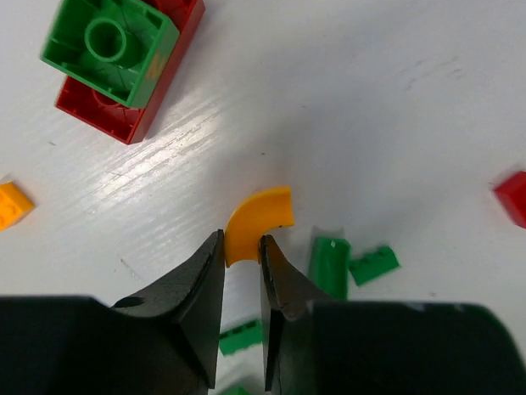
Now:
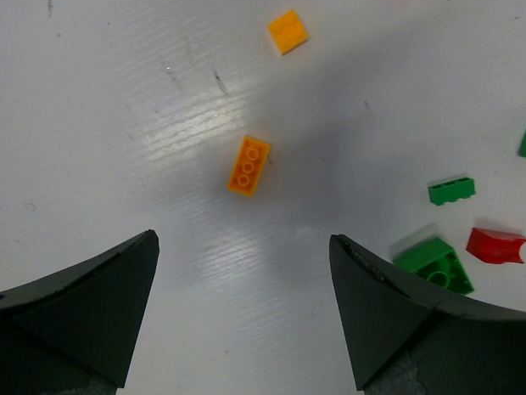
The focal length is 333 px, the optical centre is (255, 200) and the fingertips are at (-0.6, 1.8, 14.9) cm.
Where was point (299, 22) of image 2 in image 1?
[8, 197]
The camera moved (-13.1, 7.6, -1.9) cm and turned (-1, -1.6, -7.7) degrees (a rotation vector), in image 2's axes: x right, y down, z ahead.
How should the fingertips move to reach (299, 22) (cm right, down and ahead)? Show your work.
In image 1: (8, 197)
Lens distortion: small
With the camera's turn undone = (8, 197) rotated by (1, 1.6, 7.7) degrees = (25, 159)
Disparity in x = 25 − 299 = -274 px
Pixels from centre = 25 − 255 = -230 px
Depth = (focal length × move right − pixels from centre × move ahead) ÷ disparity = (333 × (-13.1) − (-230) × (-1.9)) ÷ (-274) = (-4362.3 − 437) ÷ (-274) = -4799.3 ÷ (-274) = 17.5 cm
Right of the camera = (x − centre x) × depth ÷ focal length = (299 − 255) × 17.5 ÷ 333 = 2.3 cm
Down from the camera = (y − centre y) × depth ÷ focal length = (22 − 200) × 17.5 ÷ 333 = -9.4 cm
From the fingertips = (right, down, depth) − fingertips = (2.3, -9.4, 17.5) − (-0.6, 1.8, 14.9) = (2.9, -11.2, 2.6) cm
Between the fingers? no
